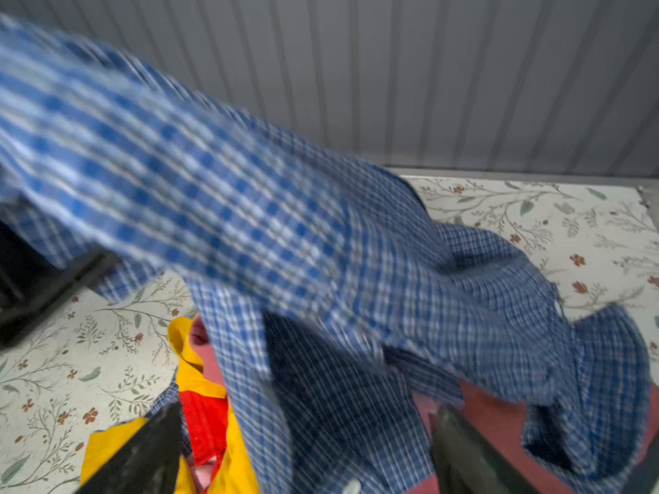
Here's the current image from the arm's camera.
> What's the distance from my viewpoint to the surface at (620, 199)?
46.2 cm
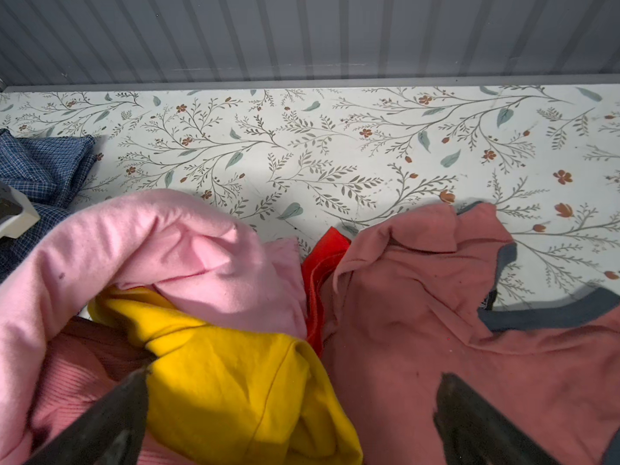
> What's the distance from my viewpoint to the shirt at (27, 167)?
37.5 cm
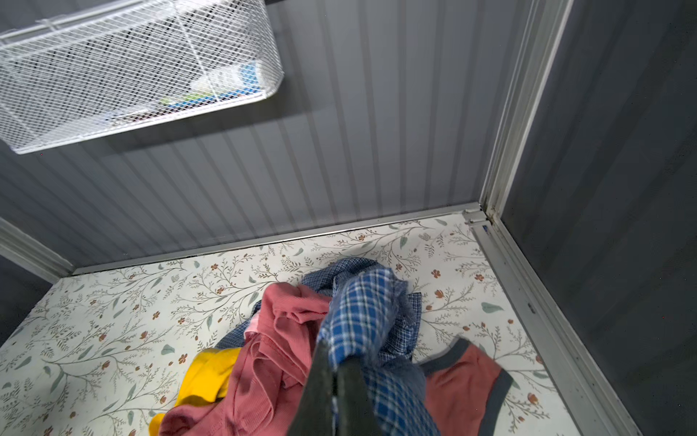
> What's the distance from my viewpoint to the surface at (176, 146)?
48.5 cm
